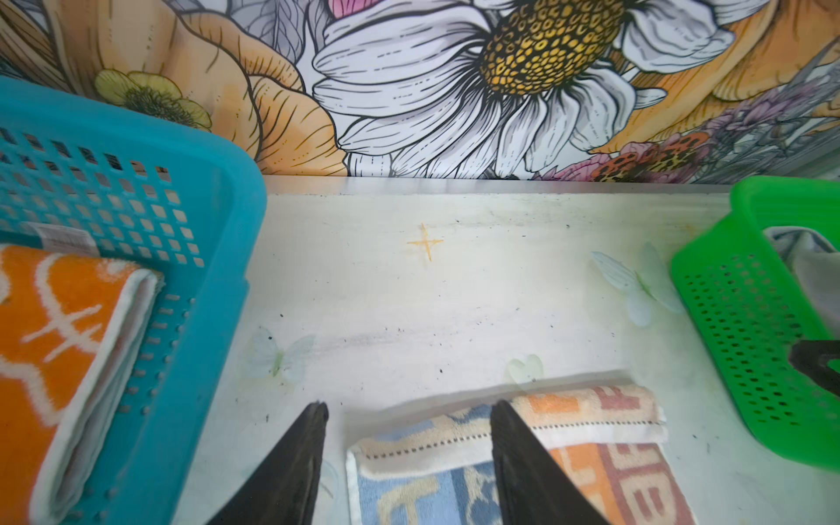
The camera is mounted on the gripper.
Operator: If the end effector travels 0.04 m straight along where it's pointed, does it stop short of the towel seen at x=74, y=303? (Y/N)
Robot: Y
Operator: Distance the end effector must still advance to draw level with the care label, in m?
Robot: 0.102 m
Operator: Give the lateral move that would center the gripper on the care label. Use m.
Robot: left by 0.205 m
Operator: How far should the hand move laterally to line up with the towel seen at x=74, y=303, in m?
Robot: left by 0.188 m
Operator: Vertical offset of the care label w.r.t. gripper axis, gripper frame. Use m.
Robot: up by 0.015 m
